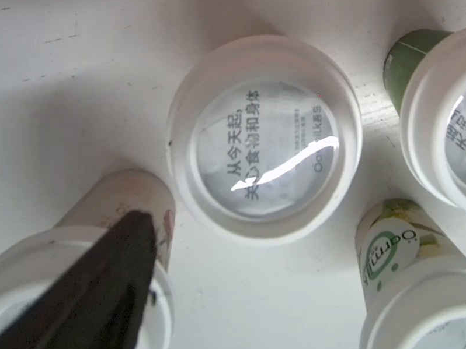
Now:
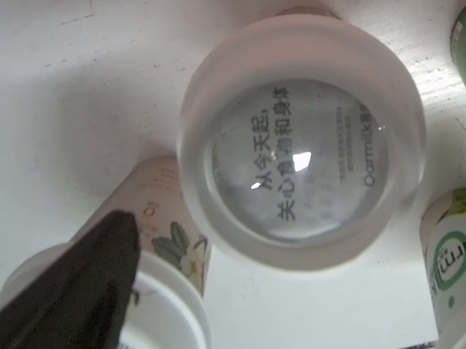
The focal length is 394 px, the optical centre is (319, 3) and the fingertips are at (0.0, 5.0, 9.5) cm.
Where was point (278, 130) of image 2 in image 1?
[248, 126]
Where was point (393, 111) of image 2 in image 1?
[338, 110]
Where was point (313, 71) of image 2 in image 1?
[281, 77]
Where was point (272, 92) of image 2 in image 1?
[246, 95]
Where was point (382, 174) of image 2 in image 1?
[328, 162]
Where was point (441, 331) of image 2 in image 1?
[369, 309]
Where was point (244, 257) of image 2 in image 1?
[217, 231]
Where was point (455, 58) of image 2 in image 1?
[386, 84]
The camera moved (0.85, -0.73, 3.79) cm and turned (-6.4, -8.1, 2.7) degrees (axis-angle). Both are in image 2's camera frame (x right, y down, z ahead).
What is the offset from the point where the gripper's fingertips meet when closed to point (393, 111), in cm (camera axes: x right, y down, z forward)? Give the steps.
In image 1: (338, 110)
Lens distortion: small
Corrected for the turn = (338, 110) rotated by (6.4, 8.1, -2.7) degrees = (398, 63)
Shift in y = 63 − 111 = -48 px
Pixels from centre = 63 − 3 = 60 px
Depth = (focal length × move down − pixels from centre × move ahead) ÷ shift = (394 × (-0.73) − 60 × 3.79) ÷ (-48) = (-287.62 − 227.4) ÷ (-48) = -515.02 ÷ (-48) = 10.7 cm
Right of the camera = (x − centre x) × depth ÷ focal length = (393 − 319) × 10.7 ÷ 394 = 2.0 cm
Down from the camera = (y − centre y) × depth ÷ focal length = (111 − 3) × 10.7 ÷ 394 = 2.9 cm
Offset = (right, down, depth) − fingertips = (2.0, 2.9, 10.7) − (0.0, 5.0, 9.5) = (2.0, -2.1, 1.2) cm
If I closed now, would that point be between the fingertips? no
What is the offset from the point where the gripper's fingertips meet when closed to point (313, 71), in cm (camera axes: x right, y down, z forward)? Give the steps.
In image 1: (281, 77)
Lens distortion: small
Corrected for the turn = (281, 77) rotated by (6.4, 8.1, -2.7) degrees = (339, 32)
Shift in y = 32 − 71 = -39 px
Pixels from centre = 32 − 3 = 29 px
Depth = (focal length × move down − pixels from centre × move ahead) ÷ shift = (394 × (-0.73) − 29 × 3.79) ÷ (-39) = (-287.62 − 109.91) ÷ (-39) = -397.53 ÷ (-39) = 10.2 cm
Right of the camera = (x − centre x) × depth ÷ focal length = (313 − 319) × 10.2 ÷ 394 = -0.2 cm
Down from the camera = (y − centre y) × depth ÷ focal length = (71 − 3) × 10.2 ÷ 394 = 1.8 cm
Offset = (right, down, depth) − fingertips = (-0.2, 1.8, 10.2) − (0.0, 5.0, 9.5) = (-0.2, -3.2, 0.7) cm
If I closed now, would that point be between the fingertips? no
